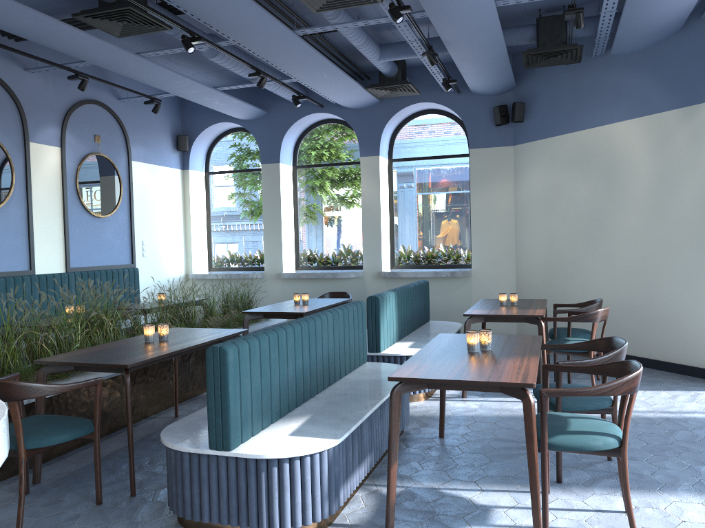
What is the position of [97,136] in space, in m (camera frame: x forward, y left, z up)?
(8.06, 3.37, 1.68)

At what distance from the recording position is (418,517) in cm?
314

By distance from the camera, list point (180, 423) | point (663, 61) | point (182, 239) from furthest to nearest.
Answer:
point (182, 239) > point (663, 61) > point (180, 423)

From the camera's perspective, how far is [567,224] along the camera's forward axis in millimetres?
7473

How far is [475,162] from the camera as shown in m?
8.44

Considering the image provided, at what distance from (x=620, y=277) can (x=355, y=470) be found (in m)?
4.68

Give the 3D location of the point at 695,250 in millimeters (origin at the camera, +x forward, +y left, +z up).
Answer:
(6012, -3379, 132)

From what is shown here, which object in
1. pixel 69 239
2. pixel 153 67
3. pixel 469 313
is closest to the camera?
pixel 469 313

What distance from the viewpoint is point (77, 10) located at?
6.32m

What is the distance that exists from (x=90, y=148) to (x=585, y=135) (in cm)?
619

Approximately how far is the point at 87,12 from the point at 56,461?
12.1 ft

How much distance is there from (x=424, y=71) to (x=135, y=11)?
14.7 feet

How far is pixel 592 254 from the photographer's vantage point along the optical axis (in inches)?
282

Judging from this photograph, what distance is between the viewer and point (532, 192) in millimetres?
7991

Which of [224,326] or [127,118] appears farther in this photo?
[127,118]

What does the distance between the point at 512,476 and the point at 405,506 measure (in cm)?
77

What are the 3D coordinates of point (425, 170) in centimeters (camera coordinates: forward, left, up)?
(917, -109, 141)

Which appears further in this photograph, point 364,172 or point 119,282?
point 364,172

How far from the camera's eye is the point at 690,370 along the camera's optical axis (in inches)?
240

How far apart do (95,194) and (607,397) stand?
677cm

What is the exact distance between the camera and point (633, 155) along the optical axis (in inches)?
260

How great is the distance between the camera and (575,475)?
3.63m
